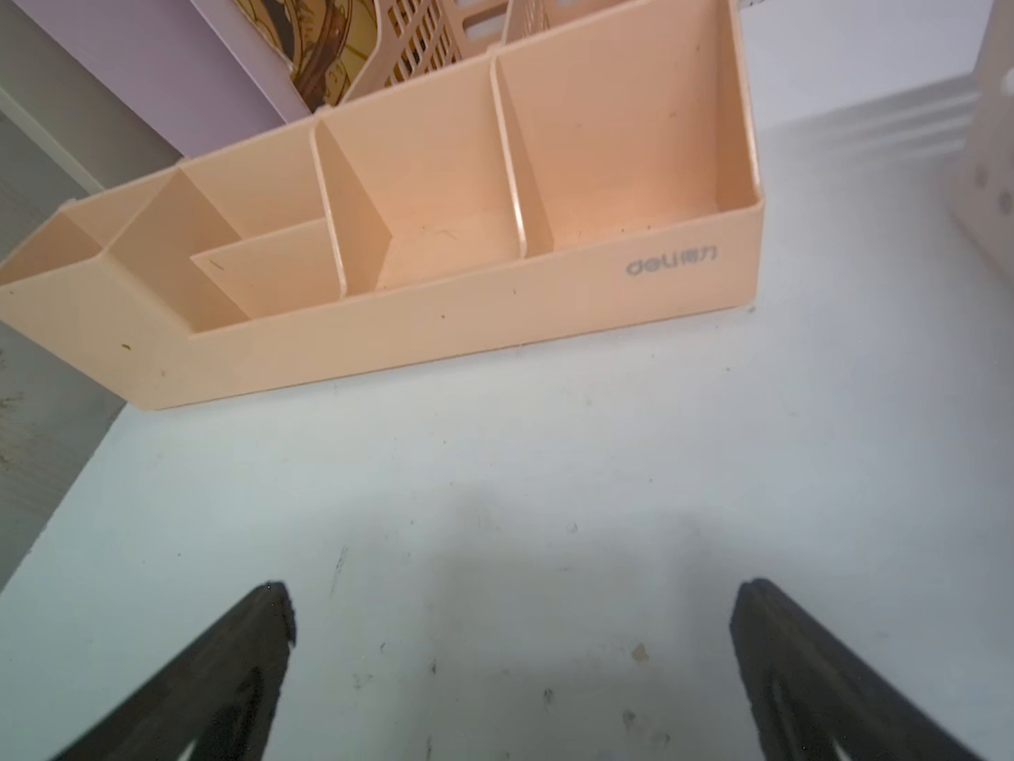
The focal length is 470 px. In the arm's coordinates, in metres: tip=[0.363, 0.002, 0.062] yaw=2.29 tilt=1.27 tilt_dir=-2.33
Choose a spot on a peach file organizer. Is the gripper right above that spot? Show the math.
Peach file organizer: pixel (469, 195)
Spot straight below the gripper: (569, 666)
Offset right in the image ≈ -0.022 m
Offset up in the image ≈ 0.167 m
Image right, in the arm's axes = (cos(yaw), sin(yaw)) = (cos(2.29), sin(2.29)) = (-0.659, 0.752)
Image up, in the arm's axes = (-sin(yaw), cos(yaw)) = (-0.752, -0.659)
Move = offset right · image right + offset up · image up = -0.022 · (-0.659, 0.752) + 0.167 · (-0.752, -0.659) = (-0.111, -0.127) m
Goal = tip + move = (0.363, 0.002) + (-0.111, -0.127) = (0.252, -0.125) m
Length of the move = √((-0.111)² + (-0.127)²) = 0.169 m
Lined up (within 0.02 m)? 0.169 ≥ 0.02, so no
